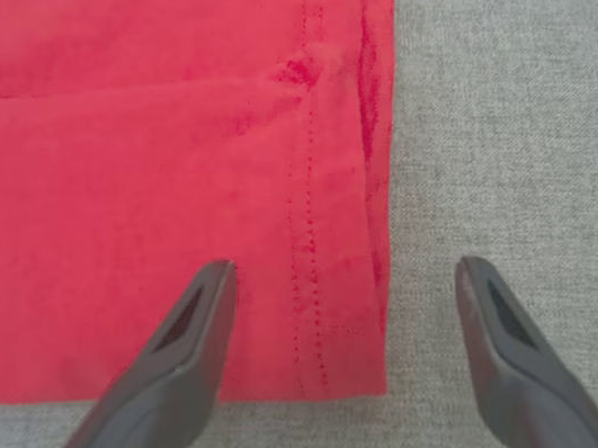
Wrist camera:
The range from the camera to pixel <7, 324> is 13.7 cm.
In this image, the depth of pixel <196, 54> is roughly 16.1 cm.
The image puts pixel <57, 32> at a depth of 16.5 cm.
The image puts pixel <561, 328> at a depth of 12.8 cm.
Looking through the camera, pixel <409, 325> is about 13.1 cm away.
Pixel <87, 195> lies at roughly 14.6 cm from the camera.
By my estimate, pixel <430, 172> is 14.6 cm from the camera.
